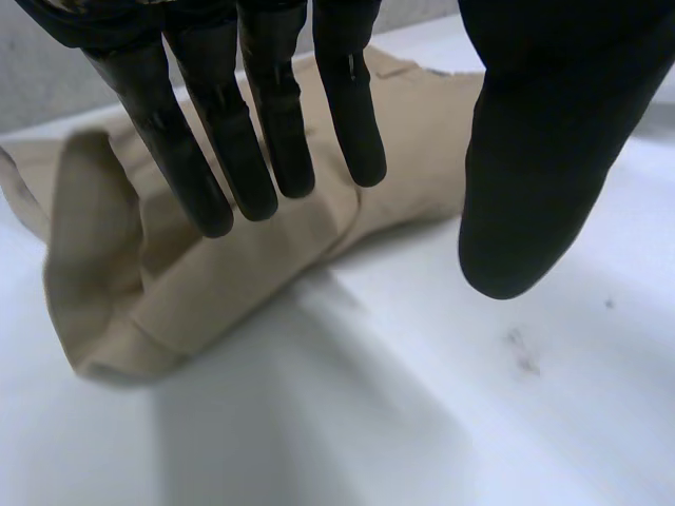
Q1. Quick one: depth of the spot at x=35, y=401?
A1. 11.0 inches

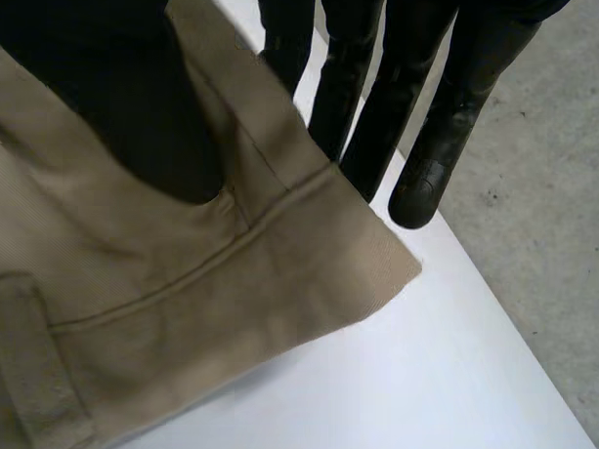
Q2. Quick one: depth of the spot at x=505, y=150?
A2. 21.4 inches

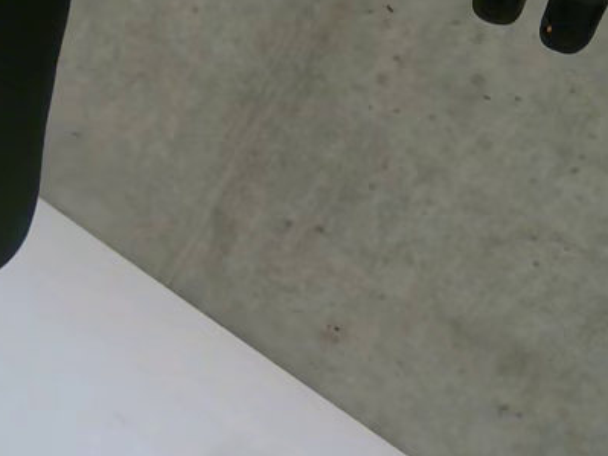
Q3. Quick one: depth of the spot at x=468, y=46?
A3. 25.3 inches

